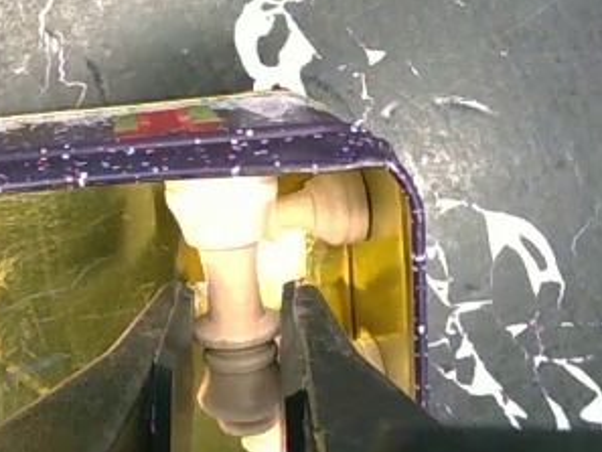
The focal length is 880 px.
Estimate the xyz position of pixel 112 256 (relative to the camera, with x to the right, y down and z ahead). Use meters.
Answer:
(-0.041, 0.006, 0.189)

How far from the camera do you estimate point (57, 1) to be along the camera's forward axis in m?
0.184

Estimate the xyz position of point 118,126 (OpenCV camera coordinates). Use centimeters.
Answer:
(-3.4, -1.8, 16.0)

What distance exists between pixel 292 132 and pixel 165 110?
0.043 m

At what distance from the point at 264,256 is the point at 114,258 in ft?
0.185

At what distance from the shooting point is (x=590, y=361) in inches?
8.75

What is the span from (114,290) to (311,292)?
0.065 metres

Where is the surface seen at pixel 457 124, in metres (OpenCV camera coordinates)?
(0.036, -0.023, 0.204)

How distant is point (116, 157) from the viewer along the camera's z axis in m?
0.137

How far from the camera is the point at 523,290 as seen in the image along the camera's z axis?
0.215 meters

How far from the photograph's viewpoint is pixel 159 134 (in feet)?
0.481

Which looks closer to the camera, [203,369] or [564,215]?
[203,369]

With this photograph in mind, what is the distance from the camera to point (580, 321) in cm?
21.9

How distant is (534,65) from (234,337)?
0.106 m

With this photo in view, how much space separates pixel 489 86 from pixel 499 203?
0.092 ft

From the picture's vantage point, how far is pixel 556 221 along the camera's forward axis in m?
0.213

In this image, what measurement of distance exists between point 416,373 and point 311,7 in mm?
87

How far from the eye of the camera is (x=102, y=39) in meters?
0.187

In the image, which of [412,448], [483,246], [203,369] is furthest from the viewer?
[483,246]

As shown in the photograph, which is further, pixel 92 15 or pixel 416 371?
pixel 92 15

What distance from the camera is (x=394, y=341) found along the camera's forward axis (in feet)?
0.512

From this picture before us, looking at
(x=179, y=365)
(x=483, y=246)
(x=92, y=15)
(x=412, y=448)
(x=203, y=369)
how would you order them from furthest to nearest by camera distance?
1. (x=483, y=246)
2. (x=92, y=15)
3. (x=203, y=369)
4. (x=179, y=365)
5. (x=412, y=448)

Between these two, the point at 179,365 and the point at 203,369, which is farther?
the point at 203,369
